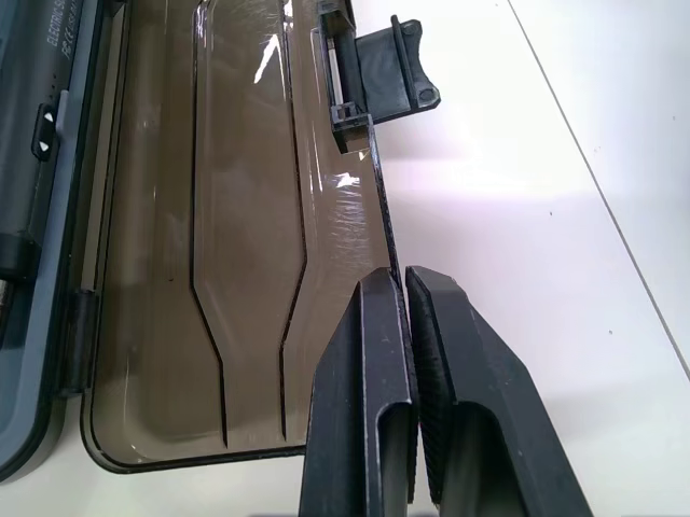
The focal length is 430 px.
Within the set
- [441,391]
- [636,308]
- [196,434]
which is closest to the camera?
[441,391]

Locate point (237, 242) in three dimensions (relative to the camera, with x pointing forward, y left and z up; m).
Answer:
(0.130, 0.031, 0.005)

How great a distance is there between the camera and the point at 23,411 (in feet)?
0.37

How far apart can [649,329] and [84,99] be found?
0.27m

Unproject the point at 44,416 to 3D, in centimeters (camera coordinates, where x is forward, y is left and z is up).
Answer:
(11.3, 7.9, -4.3)

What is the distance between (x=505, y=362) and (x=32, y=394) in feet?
0.39

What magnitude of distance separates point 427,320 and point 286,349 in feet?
0.17

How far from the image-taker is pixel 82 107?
0.15m

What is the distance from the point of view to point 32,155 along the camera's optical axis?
0.447 ft

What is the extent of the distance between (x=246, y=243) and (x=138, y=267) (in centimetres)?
3.7

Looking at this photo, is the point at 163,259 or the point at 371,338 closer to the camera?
the point at 371,338

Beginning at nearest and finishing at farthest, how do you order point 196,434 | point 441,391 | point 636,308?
1. point 441,391
2. point 196,434
3. point 636,308

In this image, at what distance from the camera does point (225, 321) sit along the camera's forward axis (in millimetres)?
122

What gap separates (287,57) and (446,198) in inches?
3.73

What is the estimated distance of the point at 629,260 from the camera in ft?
0.73

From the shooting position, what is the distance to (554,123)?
0.25 meters

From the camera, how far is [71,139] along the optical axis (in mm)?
145

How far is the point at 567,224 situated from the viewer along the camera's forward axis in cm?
21.8

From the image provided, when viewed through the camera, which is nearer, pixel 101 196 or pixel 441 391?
pixel 441 391

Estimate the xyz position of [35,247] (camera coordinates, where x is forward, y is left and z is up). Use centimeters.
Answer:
(12.7, 9.2, 0.3)

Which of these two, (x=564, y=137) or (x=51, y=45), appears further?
(x=564, y=137)

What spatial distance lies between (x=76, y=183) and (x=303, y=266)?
84 millimetres

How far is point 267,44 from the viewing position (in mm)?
155
